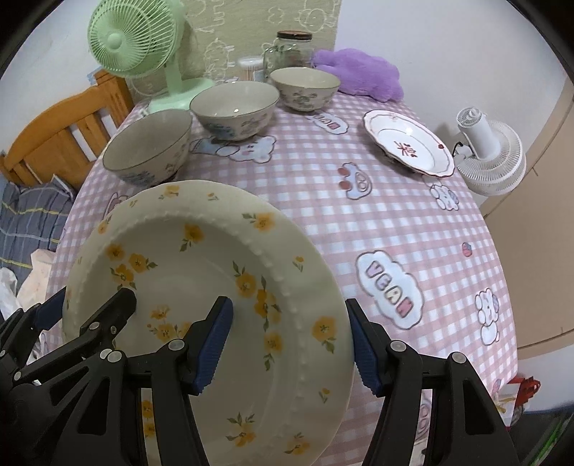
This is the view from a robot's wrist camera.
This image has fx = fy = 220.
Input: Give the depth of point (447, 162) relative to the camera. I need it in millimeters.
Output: It's about 278 millimetres away.
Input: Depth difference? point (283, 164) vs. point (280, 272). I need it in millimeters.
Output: The gap is 173 millimetres.
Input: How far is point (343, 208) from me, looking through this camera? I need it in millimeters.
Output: Depth: 251 millimetres.
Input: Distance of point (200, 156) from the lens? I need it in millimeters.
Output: Close to 284 millimetres.
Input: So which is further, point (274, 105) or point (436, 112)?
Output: Point (436, 112).
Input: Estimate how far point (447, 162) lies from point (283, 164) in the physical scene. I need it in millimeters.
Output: Around 277 millimetres, point to point.
